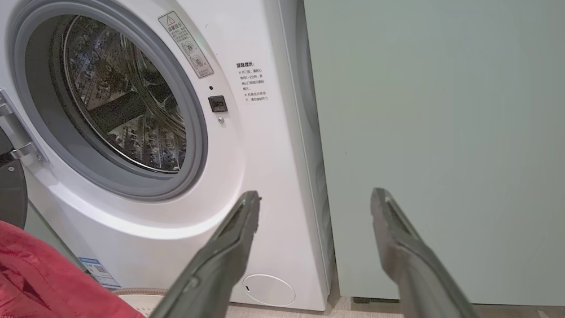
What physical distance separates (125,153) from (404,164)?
0.552 metres

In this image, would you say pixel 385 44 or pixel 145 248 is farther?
pixel 145 248

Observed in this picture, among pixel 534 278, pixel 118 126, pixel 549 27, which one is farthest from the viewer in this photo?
pixel 118 126

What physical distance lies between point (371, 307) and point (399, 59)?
52.7cm

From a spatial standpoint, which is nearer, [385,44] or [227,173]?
[385,44]

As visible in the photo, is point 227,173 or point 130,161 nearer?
point 227,173

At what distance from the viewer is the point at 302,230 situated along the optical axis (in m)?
0.451

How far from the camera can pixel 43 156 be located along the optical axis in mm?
539

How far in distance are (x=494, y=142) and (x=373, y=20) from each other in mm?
203

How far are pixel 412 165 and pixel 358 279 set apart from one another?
26.0cm

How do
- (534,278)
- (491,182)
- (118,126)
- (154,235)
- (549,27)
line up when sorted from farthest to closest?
(118,126)
(154,235)
(534,278)
(491,182)
(549,27)

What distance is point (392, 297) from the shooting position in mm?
509

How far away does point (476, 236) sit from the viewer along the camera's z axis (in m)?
0.382

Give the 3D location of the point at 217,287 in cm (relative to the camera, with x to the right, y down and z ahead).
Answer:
(-1.6, 3.1, 7.0)

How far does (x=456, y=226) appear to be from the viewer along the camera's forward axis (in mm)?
381

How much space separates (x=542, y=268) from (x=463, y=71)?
0.360 metres

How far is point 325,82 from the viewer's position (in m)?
0.317

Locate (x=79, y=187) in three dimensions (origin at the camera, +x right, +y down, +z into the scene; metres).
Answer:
(-0.391, 0.056, 0.568)

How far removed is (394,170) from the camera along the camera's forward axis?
356 mm

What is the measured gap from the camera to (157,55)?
0.365m

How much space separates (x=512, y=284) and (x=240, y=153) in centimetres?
49.5

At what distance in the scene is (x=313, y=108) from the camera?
1.188 feet

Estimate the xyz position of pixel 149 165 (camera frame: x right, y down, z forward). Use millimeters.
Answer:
(-267, 13, 585)
